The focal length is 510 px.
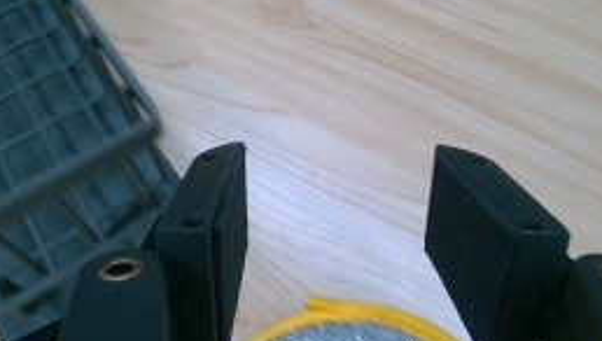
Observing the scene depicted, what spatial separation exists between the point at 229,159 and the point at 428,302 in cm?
14.7

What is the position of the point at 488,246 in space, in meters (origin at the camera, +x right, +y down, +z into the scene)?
(0.030, 0.012, 0.081)

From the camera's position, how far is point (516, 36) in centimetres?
29.1

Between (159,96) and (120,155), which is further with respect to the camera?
(159,96)

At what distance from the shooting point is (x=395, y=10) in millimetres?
304

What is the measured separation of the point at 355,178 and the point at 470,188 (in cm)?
15.8

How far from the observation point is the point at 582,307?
0.218 ft

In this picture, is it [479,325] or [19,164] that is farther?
[19,164]

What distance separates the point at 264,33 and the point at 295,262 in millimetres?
142

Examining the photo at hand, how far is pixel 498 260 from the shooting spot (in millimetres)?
77

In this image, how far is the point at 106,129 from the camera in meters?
0.248

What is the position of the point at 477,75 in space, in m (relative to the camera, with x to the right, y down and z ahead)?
(0.096, -0.052, 0.277)

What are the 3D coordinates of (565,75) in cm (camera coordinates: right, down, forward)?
(14.4, -5.1, 27.5)

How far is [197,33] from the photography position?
0.982 ft

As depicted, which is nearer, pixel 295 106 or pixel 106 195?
pixel 106 195

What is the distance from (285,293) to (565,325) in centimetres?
15.7

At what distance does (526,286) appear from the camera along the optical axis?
0.248ft

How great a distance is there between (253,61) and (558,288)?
235 mm

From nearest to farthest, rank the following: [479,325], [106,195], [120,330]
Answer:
[120,330] → [479,325] → [106,195]

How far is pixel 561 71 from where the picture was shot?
27.7 centimetres

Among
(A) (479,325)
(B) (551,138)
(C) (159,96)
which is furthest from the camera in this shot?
(C) (159,96)

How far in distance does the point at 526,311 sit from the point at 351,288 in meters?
0.146

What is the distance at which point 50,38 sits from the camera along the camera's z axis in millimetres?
279
